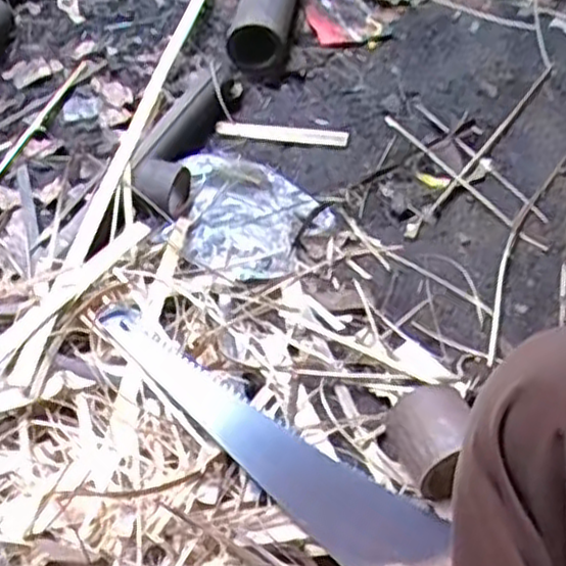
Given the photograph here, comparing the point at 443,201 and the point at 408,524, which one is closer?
the point at 408,524

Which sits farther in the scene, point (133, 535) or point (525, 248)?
point (525, 248)

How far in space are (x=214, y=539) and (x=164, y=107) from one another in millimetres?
640

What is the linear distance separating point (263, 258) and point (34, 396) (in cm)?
30.6

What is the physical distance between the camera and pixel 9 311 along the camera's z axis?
2.568 feet

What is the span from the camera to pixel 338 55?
1.20 meters

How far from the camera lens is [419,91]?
3.750 ft

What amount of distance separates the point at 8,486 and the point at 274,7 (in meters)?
0.80

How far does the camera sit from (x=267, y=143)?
1.04 meters

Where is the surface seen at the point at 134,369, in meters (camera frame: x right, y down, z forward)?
(-0.145, 0.084, 0.743)

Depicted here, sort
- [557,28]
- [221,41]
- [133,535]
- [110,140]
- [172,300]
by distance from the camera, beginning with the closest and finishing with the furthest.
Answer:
1. [133,535]
2. [172,300]
3. [110,140]
4. [221,41]
5. [557,28]

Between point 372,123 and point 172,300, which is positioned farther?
point 372,123

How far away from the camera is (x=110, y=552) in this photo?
2.058 feet

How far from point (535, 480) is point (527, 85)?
92.6 centimetres

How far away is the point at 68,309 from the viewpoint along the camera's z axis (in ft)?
2.60

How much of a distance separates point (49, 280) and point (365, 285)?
1.144ft

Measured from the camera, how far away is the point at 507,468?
1.109 feet

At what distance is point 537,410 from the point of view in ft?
1.05

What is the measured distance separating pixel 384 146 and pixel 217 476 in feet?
1.78

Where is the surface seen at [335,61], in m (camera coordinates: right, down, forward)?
(0.080, -0.338, 1.184)

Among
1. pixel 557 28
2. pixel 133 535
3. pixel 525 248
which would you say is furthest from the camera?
pixel 557 28

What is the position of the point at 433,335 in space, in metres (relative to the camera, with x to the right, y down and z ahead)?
(0.162, 0.057, 0.840)

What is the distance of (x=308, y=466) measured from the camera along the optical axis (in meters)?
0.71
